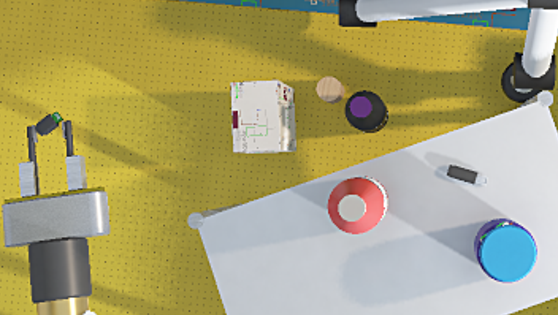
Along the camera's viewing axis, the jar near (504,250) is one hundred eighteen centimetres out.
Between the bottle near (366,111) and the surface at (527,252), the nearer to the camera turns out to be the surface at (527,252).
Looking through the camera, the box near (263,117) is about one hundred forty-eight centimetres away.
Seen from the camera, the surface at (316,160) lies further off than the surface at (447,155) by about thirty-four centimetres.
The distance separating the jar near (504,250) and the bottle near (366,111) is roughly thirty-two centimetres.
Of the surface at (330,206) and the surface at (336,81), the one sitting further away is the surface at (336,81).
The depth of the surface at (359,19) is one hundred fifty centimetres.
